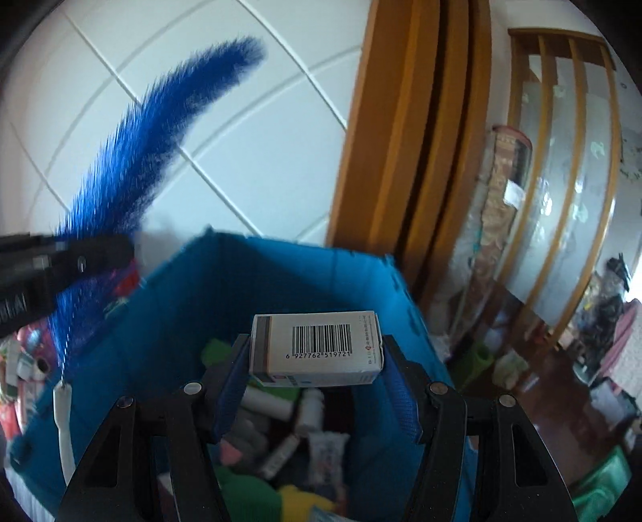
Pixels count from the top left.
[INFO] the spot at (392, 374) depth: 91 mm
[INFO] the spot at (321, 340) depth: 105 mm
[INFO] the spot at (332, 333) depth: 107 mm
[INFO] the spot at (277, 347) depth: 102 mm
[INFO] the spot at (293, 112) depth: 591 mm
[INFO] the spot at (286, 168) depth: 665 mm
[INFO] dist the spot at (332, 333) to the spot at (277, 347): 25 mm
